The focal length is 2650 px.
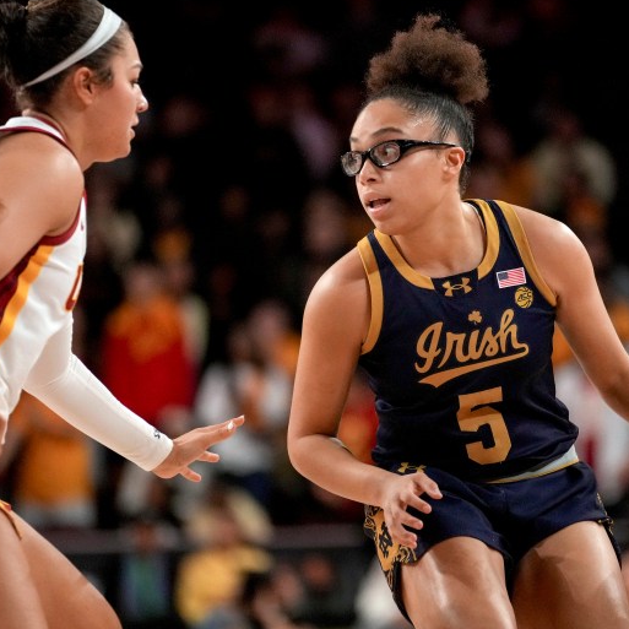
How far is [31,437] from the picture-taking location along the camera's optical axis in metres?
16.1

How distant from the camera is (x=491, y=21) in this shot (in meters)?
22.2

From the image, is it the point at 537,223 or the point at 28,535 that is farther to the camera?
the point at 537,223

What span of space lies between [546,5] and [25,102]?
16.4 metres

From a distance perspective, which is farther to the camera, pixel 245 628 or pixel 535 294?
pixel 245 628

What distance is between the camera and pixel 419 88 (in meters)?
7.39

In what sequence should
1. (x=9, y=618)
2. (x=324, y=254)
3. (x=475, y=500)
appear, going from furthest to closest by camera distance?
(x=324, y=254) → (x=475, y=500) → (x=9, y=618)

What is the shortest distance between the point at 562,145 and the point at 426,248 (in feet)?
42.2

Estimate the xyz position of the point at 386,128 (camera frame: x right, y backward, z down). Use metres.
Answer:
(0.20, -7.17, -0.50)

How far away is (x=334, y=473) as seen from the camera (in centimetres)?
699

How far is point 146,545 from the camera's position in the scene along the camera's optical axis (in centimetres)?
1525

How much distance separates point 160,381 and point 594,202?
165 inches

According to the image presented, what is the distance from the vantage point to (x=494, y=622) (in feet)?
20.8

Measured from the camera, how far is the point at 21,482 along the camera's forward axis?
628 inches

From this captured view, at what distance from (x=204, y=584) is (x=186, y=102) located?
22.3 ft

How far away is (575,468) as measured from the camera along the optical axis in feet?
24.1

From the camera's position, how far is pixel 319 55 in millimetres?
21731

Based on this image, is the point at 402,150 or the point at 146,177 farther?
the point at 146,177

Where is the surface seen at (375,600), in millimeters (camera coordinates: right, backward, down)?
(345, -14901, 1607)

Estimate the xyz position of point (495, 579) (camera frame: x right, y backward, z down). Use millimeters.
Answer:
(451, -6583, 658)

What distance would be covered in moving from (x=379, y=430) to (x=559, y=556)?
759 millimetres

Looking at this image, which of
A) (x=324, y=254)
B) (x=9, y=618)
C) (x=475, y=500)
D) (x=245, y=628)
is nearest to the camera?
(x=9, y=618)

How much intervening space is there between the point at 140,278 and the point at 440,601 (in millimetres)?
10965
